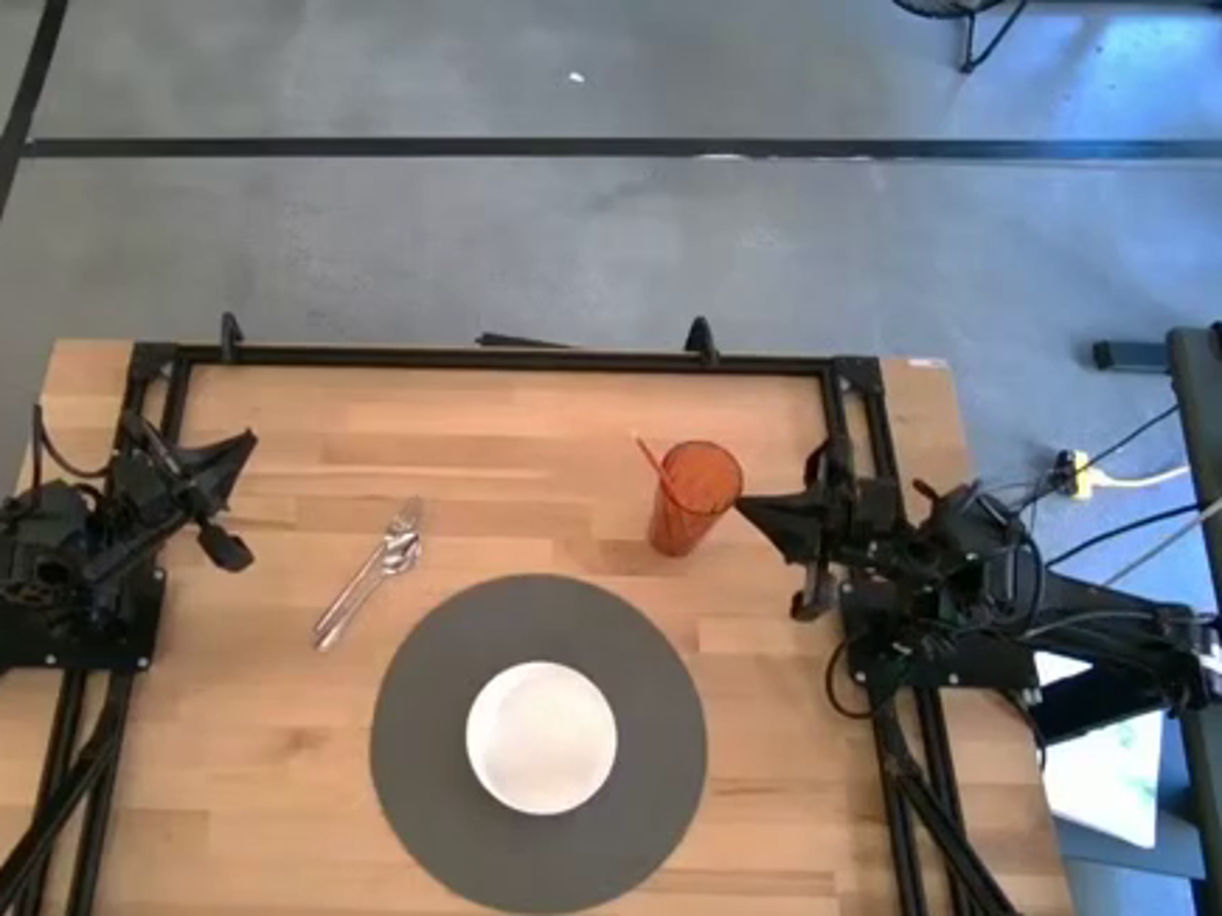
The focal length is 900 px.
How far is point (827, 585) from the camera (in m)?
0.808
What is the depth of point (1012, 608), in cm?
83.7
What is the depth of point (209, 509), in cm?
85.8
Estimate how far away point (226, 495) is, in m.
0.891
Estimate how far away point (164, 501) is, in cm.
80.6
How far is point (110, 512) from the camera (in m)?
0.846
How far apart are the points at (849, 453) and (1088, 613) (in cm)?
26.3
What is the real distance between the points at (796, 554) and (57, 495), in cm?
67.2
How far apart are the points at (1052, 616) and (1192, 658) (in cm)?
13.2
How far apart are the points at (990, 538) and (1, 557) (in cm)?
89.6
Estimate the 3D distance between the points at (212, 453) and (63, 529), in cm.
15.5
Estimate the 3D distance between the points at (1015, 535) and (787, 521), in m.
0.188
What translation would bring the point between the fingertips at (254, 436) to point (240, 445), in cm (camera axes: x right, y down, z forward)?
-1.3, 0.9, -0.4
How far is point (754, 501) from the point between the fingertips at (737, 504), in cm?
1.6
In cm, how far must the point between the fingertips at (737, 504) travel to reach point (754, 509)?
1.7
